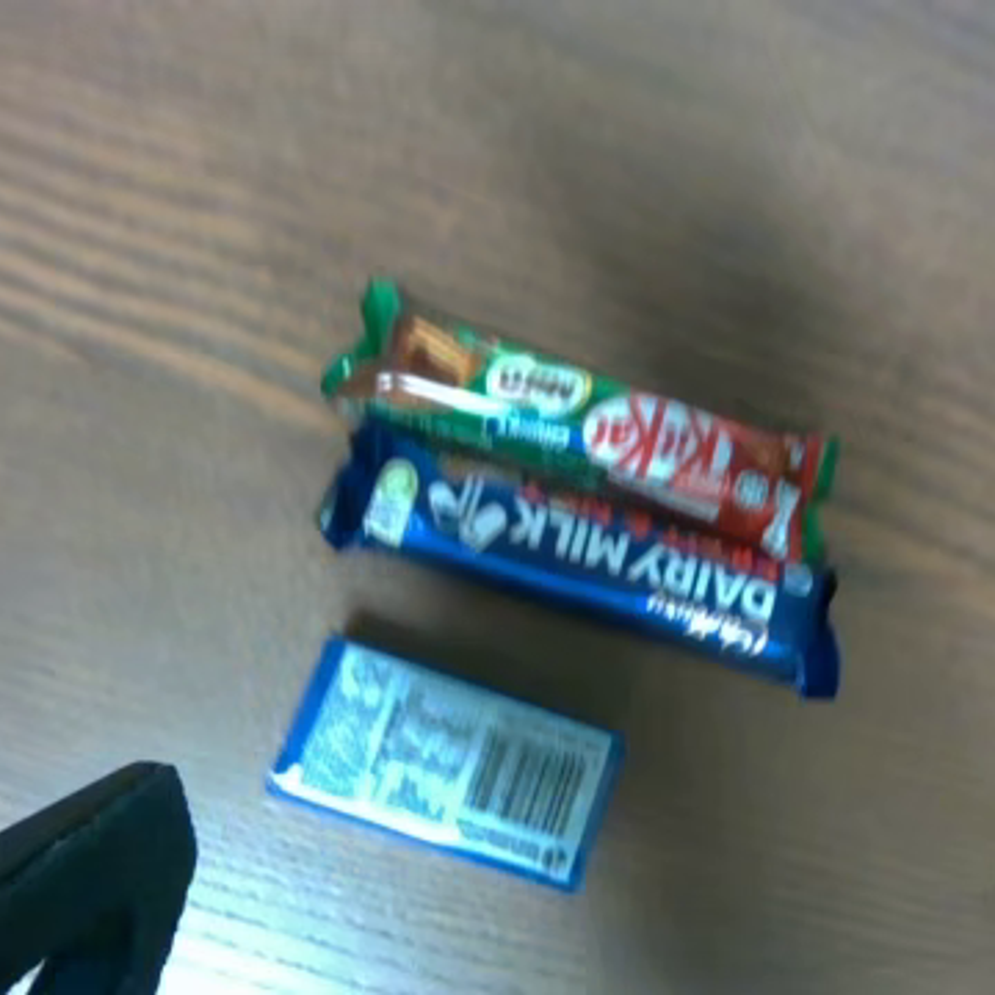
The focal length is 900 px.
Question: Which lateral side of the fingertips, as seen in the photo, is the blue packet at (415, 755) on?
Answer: Left

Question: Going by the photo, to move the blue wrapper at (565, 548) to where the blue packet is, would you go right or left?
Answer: Left

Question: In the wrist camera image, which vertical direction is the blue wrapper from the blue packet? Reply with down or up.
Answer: Up

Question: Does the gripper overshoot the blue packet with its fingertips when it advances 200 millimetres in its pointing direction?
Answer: Yep

